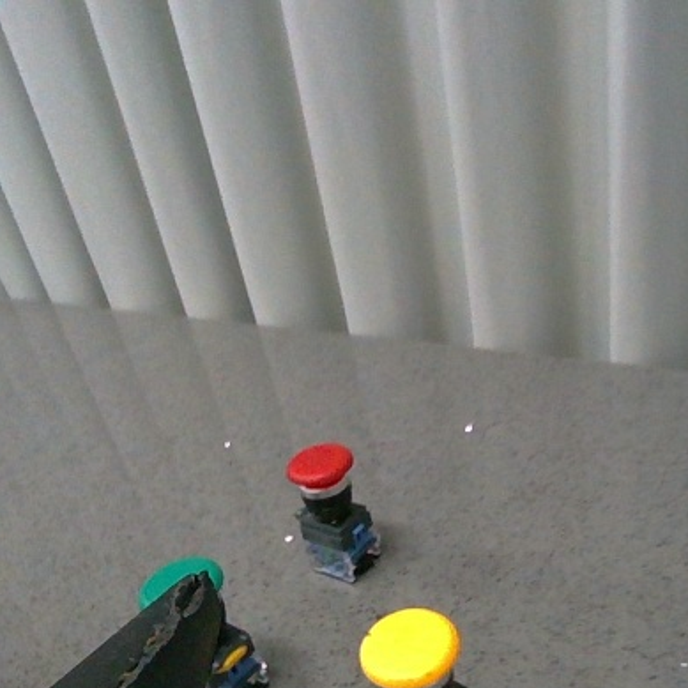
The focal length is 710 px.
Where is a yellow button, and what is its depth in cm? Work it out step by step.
Pixel: (409, 649)
Edge pixels: (359, 650), (458, 650)
Size in pixels = 458 - 359 = 99 px
Real size ≈ 3.9 cm
Depth = focal length × real size / size in pixels = 710 × 3.9 / 99 = 28.0 cm
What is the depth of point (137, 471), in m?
0.587
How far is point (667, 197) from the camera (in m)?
0.568
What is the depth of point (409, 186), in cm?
70.9
